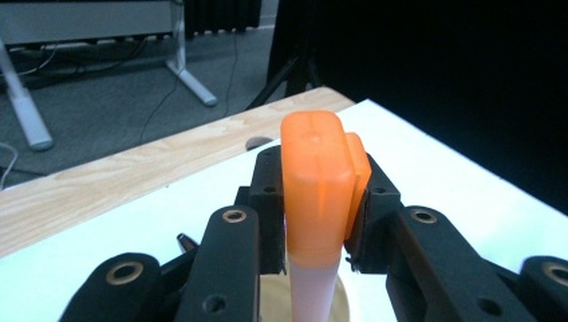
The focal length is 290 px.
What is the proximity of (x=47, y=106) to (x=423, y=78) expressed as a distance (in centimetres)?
158.9

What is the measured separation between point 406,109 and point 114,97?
4.439ft

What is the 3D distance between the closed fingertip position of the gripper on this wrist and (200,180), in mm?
237

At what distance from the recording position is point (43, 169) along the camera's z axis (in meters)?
1.041

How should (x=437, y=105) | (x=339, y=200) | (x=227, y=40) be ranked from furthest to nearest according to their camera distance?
(x=227, y=40) > (x=437, y=105) > (x=339, y=200)

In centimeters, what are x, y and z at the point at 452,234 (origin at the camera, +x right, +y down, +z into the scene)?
(3.8, 1.6, 6.5)

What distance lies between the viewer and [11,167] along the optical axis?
101.5cm

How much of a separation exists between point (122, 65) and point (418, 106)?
1.578m

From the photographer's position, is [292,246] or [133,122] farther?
[133,122]

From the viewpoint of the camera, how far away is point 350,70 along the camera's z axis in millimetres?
1308

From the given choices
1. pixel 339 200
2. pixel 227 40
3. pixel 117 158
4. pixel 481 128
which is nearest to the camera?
pixel 339 200

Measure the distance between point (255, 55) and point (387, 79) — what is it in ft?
3.885

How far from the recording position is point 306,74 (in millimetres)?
1487

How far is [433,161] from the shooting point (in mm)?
439

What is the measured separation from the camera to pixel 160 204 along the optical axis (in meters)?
0.292

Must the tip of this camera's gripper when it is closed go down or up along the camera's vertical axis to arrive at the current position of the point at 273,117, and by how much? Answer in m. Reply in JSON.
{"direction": "up", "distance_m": 0.080}

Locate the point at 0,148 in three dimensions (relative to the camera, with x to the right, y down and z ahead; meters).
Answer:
(-1.053, -0.049, 1.076)

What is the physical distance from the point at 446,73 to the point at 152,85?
54.79 inches

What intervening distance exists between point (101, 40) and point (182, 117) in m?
0.893

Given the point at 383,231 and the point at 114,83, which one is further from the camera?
the point at 114,83

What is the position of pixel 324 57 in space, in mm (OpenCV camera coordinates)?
(197, -502, 1398)

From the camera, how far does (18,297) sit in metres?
0.210

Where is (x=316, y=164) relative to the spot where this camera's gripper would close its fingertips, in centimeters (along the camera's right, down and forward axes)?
(-0.1, -0.7, -3.7)

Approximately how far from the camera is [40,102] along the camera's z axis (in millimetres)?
1297

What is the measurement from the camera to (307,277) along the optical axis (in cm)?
9.8

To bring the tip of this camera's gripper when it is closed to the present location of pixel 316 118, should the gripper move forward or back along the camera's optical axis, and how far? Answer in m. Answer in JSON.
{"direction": "back", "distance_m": 0.022}

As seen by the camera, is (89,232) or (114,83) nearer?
(89,232)
